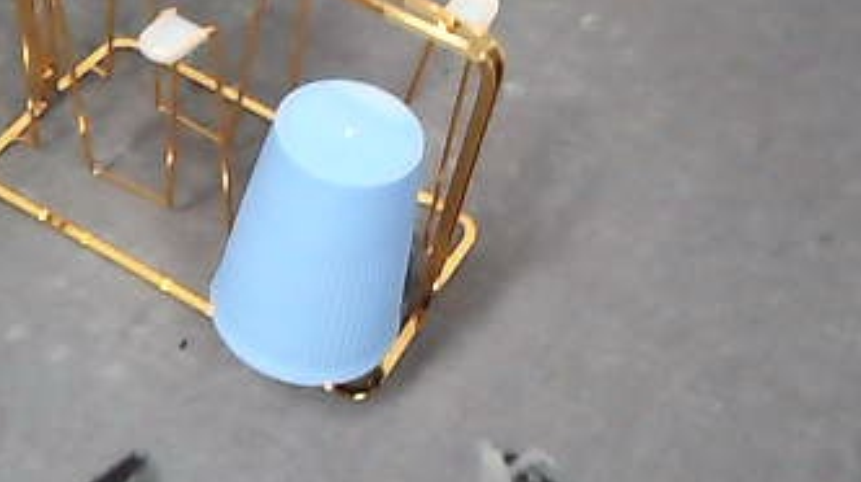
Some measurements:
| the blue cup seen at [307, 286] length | 118 millimetres |
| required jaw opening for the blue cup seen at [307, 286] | 64 millimetres |
